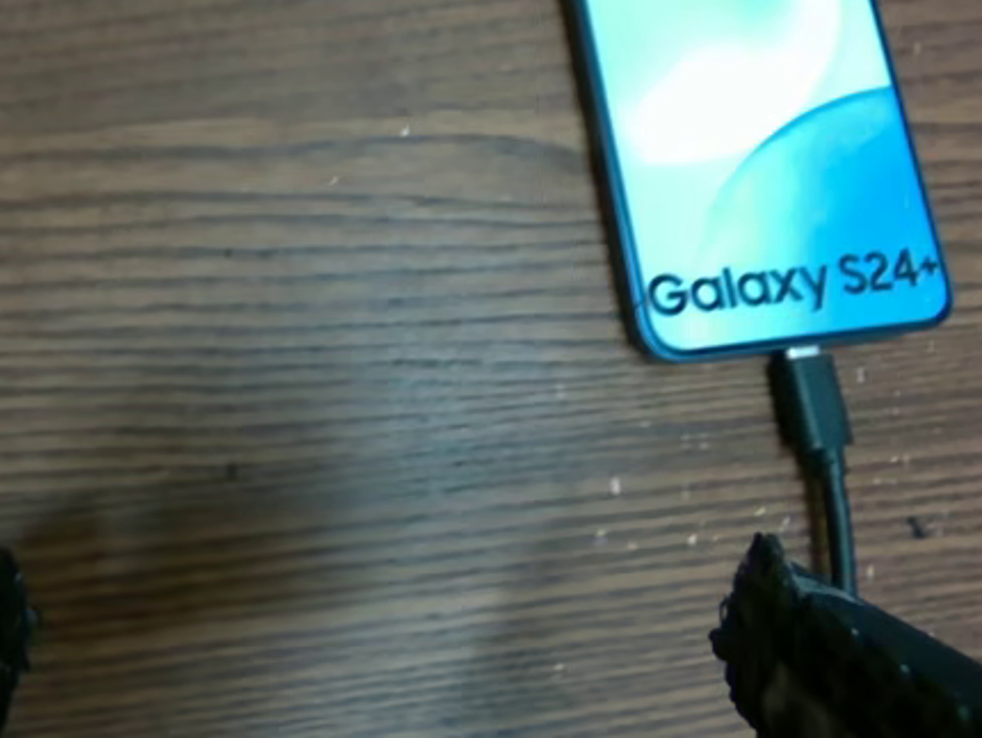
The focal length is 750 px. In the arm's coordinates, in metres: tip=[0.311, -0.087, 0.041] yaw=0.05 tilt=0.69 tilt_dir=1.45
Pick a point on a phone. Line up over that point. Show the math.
Phone: pixel (770, 209)
Spot straight below the gripper: (347, 558)
Gap right in the image ≈ 0.090 m
Gap up in the image ≈ 0.075 m
Image right, in the arm's axes = (cos(yaw), sin(yaw)) = (cos(0.05), sin(0.05)) = (0.999, 0.050)
Image up, in the arm's axes = (-sin(yaw), cos(yaw)) = (-0.050, 0.999)
Move = gap right · image right + gap up · image up = 0.090 · (0.999, 0.050) + 0.075 · (-0.050, 0.999) = (0.086, 0.079) m
Target = tip + move = (0.311, -0.087) + (0.086, 0.079) = (0.397, -0.008) m
Length of the move = √(0.086² + 0.079²) = 0.117 m
Lined up to begin with (within 0.02 m)? 0.117 ≥ 0.02, so no
